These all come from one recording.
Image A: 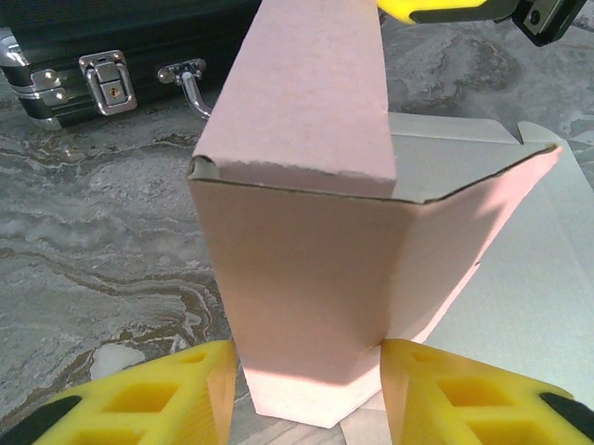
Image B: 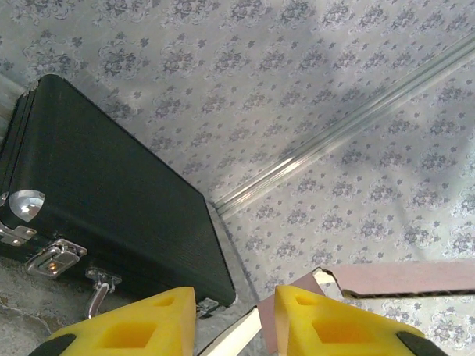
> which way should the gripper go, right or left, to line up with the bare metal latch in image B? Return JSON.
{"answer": "left"}
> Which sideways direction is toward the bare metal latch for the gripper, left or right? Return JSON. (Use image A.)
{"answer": "left"}
